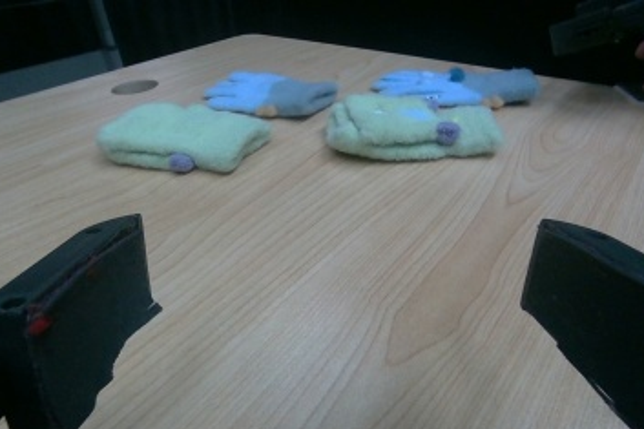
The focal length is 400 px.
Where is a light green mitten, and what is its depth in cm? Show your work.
Position in the image: (166, 136)
Endpoints: (99, 133), (265, 142)
Span in the image = √((265 - 99)² + (142 - 133)²) = 166 px
Actual span ≈ 11.5 cm
Distance = focal length × actual span / span in the image = 400 × 11.5 / 166 = 27.7 cm
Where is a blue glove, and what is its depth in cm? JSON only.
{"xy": [265, 95], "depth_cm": 35.3}
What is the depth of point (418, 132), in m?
0.259
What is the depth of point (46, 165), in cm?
29.0
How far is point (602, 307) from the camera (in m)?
0.070
